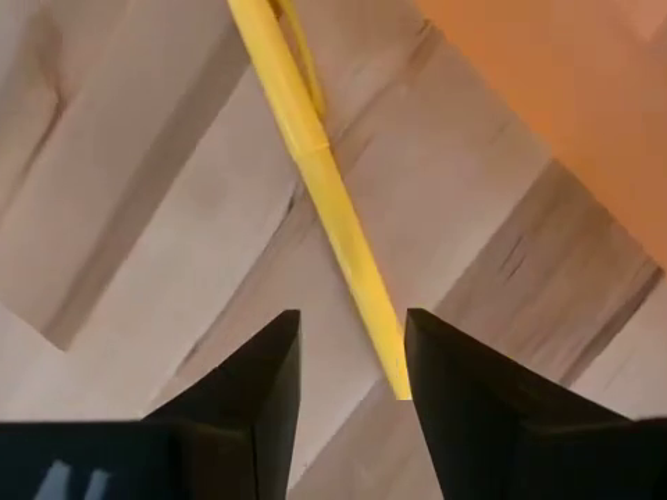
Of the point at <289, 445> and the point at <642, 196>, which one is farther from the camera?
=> The point at <642, 196>
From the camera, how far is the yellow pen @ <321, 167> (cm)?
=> 13.0 centimeters
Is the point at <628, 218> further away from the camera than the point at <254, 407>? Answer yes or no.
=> Yes
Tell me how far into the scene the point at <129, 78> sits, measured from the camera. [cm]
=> 14.0 centimeters
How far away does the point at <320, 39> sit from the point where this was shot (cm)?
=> 13.1 centimeters
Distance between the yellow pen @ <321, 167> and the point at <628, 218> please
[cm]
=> 8.6 centimeters
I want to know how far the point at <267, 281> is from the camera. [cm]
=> 14.0 centimeters
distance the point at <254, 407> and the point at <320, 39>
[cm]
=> 10.9 centimeters
